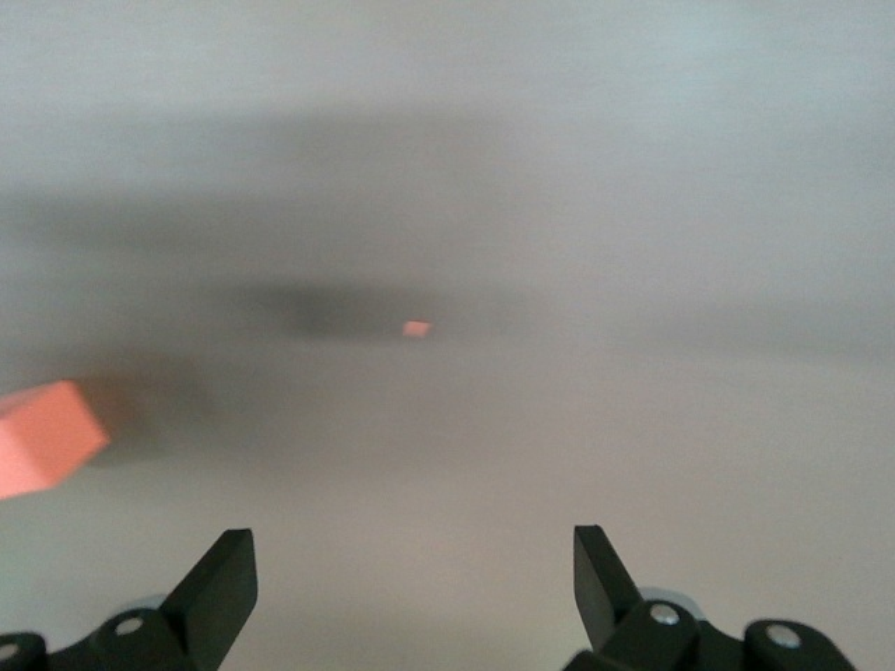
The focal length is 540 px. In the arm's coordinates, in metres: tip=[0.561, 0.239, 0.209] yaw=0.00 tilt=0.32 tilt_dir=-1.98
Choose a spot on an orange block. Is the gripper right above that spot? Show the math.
Orange block: pixel (51, 432)
Spot straight below the gripper: (473, 299)
Error right in the image ~ -0.306 m
Error up in the image ~ -0.099 m
Image right, in the arm's axes = (cos(yaw), sin(yaw)) = (cos(0.00), sin(0.00)) = (1.000, 0.000)
Image up, in the arm's axes = (-sin(yaw), cos(yaw)) = (0.000, 1.000)
Move = error right * image right + error up * image up = -0.306 * (1.000, 0.000) + (-0.099) * (0.000, 1.000) = (-0.306, -0.099) m
Goal = tip + move = (0.561, 0.239) + (-0.306, -0.099) = (0.255, 0.140) m
Distance to move = sqrt((-0.306)**2 + (-0.099)**2) = 0.322 m
Lined up (within 0.02 m)? 0.322 >= 0.02, so no
